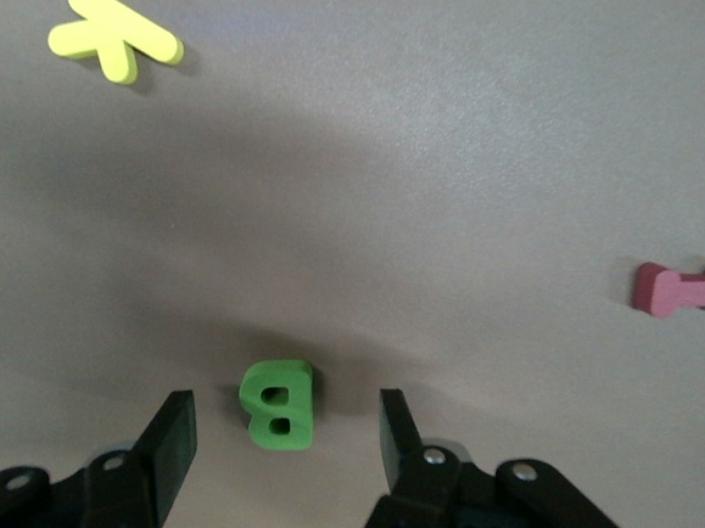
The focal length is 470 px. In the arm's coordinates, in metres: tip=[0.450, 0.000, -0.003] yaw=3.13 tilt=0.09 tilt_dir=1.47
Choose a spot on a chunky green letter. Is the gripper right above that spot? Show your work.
Chunky green letter: at (275, 391)
Where the gripper would land: (286, 409)
Gap right in the image ≈ -0.004 m
Gap up in the image ≈ 0.006 m
Image right, in the arm's axes = (cos(yaw), sin(yaw)) = (cos(3.13), sin(3.13)) = (-1.000, 0.012)
Image up, in the arm's axes = (-sin(yaw), cos(yaw)) = (-0.012, -1.000)
Move = gap right × image right + gap up × image up = -0.004 × (-1.000, 0.012) + 0.006 × (-0.012, -1.000) = (0.004, -0.006) m
Target = tip + move = (0.450, 0.000) + (0.004, -0.006) = (0.454, -0.006) m
Distance to move = √(0.004² + (-0.006)²) = 0.007 m
Lined up (within 0.02 m)? 0.007 < 0.02, so yes
